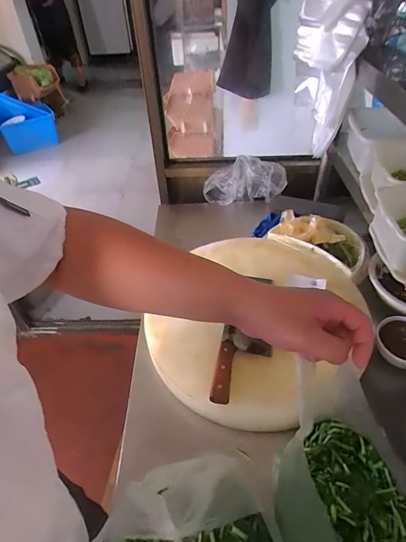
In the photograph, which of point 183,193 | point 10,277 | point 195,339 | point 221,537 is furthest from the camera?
point 183,193

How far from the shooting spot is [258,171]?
1.081m

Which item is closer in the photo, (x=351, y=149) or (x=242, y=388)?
(x=242, y=388)

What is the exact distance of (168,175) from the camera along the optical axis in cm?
117.2

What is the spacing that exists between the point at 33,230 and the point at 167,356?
1.325ft

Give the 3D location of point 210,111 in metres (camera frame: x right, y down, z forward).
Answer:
(0.048, -1.061, 2.291)

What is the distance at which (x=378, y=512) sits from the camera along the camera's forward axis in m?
0.447

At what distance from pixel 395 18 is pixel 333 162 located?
380 millimetres

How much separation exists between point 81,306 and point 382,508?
1.711 metres

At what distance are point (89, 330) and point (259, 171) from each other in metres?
1.247

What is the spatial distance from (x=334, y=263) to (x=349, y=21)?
523 mm

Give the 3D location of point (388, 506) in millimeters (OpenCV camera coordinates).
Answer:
(249, 316, 463)

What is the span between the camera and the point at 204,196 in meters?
1.183

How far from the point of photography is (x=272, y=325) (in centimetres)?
34.3

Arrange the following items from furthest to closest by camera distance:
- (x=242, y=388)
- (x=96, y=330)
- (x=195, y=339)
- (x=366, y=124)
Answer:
(x=96, y=330), (x=366, y=124), (x=195, y=339), (x=242, y=388)

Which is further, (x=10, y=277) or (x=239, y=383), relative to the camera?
(x=239, y=383)

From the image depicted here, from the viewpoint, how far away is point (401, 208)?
67.1 cm

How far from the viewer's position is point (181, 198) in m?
1.198

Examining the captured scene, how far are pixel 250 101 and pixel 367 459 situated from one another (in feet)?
6.546

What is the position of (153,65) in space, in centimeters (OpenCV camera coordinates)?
(-12.9, -53.8, 90.5)

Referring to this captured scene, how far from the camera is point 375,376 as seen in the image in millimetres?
745

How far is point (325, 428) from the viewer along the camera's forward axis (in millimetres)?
550

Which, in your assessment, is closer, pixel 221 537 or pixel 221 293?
pixel 221 293
